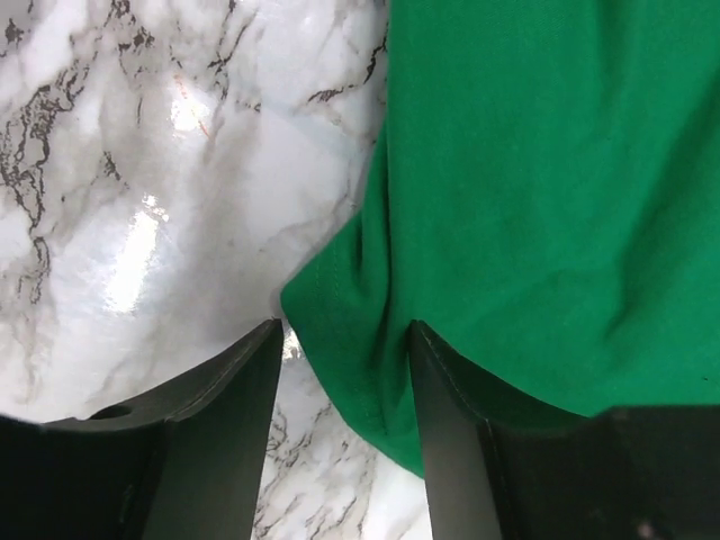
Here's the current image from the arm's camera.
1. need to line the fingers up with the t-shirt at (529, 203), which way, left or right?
From the hand's current position, the t-shirt at (529, 203) is to the right.
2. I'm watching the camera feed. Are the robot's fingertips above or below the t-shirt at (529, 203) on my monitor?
In the picture, the robot's fingertips are below the t-shirt at (529, 203).
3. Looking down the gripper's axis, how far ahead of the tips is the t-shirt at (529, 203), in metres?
The gripper's remaining advance to be level with the t-shirt at (529, 203) is 0.026 m.
